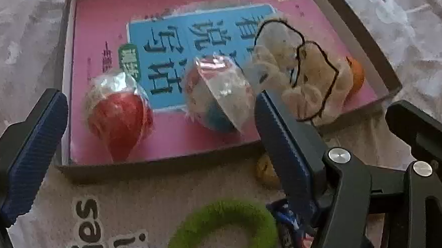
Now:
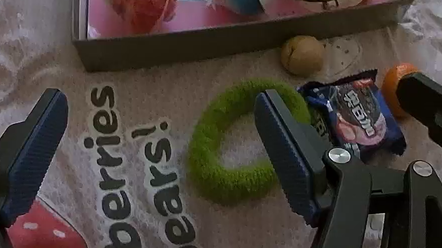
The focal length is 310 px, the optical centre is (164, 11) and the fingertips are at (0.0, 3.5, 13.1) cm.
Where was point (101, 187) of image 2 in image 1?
out of view
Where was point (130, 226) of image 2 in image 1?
out of view
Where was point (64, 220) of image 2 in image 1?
out of view
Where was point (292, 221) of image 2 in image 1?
out of view
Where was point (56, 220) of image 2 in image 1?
out of view
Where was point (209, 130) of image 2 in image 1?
out of view
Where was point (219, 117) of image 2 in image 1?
[191, 236]
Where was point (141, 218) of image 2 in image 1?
out of view
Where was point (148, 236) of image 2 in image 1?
out of view
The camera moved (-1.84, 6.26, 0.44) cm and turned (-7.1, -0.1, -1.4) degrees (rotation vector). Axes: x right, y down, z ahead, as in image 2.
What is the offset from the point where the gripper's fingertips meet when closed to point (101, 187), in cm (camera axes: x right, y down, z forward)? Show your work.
Match in image 1: out of view, so can't triangulate
Estimated depth ≈ 15.5 cm
Right of the camera ≈ -3.6 cm
Down from the camera ≈ 10.1 cm
Offset = (right, down, depth) - fingertips = (-3.6, 10.1, 15.5) - (0.0, 3.5, 13.1) = (-3.6, 6.6, 2.4) cm
Between the fingers? no
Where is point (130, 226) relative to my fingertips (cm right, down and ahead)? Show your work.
Match in image 1: out of view, so can't triangulate
Estimated depth ≈ 14.0 cm
Right of the camera ≈ -1.9 cm
Down from the camera ≈ 11.9 cm
Offset = (right, down, depth) - fingertips = (-1.9, 11.9, 14.0) - (0.0, 3.5, 13.1) = (-1.9, 8.4, 0.9) cm
Between the fingers? no
